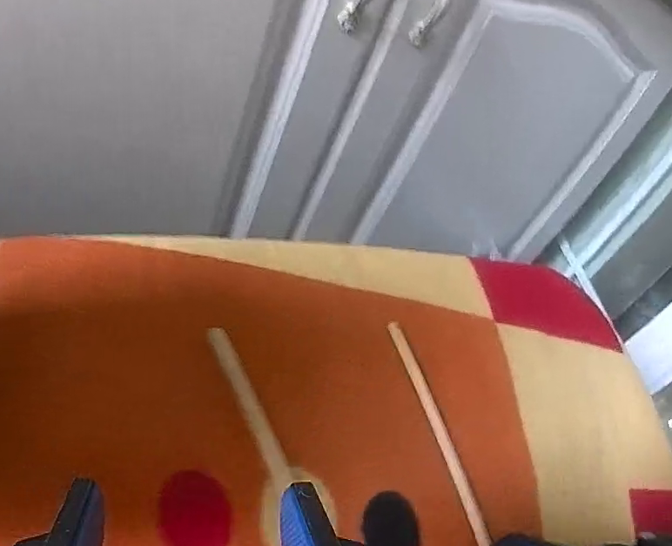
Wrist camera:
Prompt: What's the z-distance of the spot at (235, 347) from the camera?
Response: It's roughly 22.1 cm from the lens.

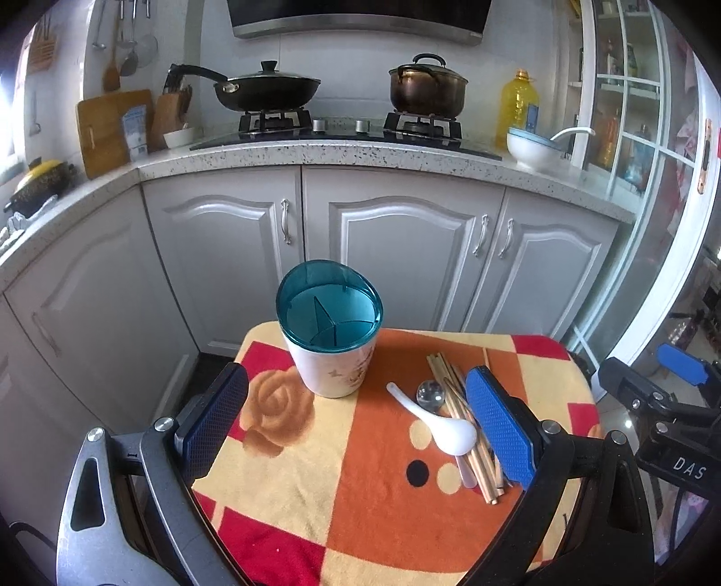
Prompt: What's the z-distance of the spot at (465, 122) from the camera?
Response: It's roughly 87.3 cm from the lens.

